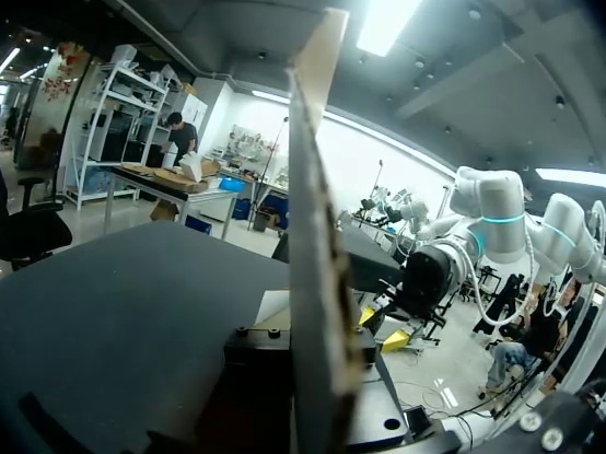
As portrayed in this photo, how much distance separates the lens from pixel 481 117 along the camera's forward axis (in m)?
2.735

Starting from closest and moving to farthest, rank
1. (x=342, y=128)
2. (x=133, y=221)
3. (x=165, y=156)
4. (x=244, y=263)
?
(x=244, y=263)
(x=133, y=221)
(x=165, y=156)
(x=342, y=128)

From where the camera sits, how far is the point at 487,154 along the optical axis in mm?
3915

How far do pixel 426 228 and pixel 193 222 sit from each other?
6.734ft

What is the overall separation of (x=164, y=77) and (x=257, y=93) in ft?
7.277

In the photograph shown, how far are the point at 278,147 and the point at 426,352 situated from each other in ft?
14.237

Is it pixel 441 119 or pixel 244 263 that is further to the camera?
pixel 441 119

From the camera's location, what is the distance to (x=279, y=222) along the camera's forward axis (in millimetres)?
4053

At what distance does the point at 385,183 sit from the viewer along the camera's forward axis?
482.5cm

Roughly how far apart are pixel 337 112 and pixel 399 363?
4297mm

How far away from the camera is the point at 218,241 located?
709 millimetres

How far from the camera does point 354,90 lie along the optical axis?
396.5 cm

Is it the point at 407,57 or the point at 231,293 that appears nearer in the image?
the point at 231,293

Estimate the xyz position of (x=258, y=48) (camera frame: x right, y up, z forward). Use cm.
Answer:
(-80.9, 333.2, 328.5)

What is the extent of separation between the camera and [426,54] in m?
2.038

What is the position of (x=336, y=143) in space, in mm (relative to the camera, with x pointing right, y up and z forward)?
(709, 1755, 4611)

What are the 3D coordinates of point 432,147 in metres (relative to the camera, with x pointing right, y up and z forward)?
(2.868, 1.760, 4.289)

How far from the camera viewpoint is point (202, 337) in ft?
0.998

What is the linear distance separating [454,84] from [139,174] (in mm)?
3384

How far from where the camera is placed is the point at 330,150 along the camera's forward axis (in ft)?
15.131

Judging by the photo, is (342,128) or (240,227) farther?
(342,128)

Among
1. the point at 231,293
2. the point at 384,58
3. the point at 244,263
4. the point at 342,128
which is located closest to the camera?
the point at 231,293

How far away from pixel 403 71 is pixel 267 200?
3261 millimetres
